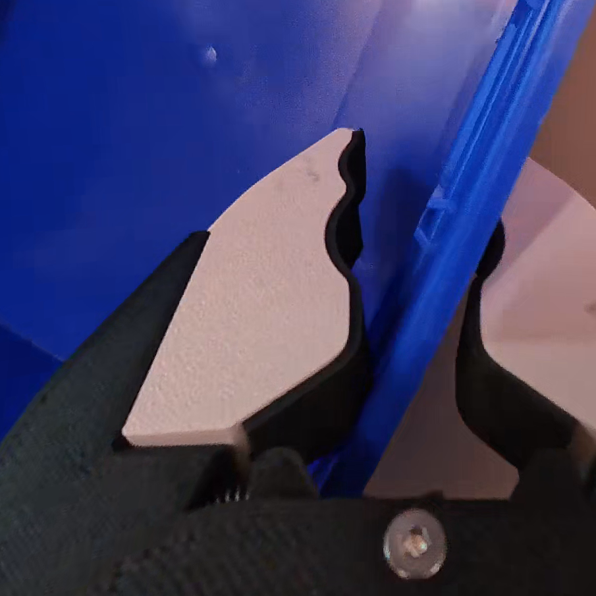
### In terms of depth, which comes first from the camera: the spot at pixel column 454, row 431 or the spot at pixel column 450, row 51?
spot at pixel column 450, row 51

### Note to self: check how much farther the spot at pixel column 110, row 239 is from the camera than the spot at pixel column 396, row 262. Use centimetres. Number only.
4.3

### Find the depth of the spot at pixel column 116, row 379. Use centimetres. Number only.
8.0

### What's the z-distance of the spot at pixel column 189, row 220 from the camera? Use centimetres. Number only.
20.5

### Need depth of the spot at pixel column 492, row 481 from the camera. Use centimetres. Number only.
20.7

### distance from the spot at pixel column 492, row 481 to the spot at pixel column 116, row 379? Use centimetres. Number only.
17.0

